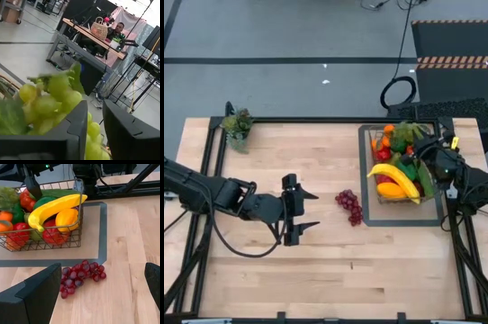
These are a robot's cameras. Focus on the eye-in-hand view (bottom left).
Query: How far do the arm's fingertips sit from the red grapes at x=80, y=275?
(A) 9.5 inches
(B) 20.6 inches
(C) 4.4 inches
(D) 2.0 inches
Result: (A) 9.5 inches
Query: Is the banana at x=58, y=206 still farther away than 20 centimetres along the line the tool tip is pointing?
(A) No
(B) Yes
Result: (B) Yes
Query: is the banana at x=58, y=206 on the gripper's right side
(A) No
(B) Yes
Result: (A) No
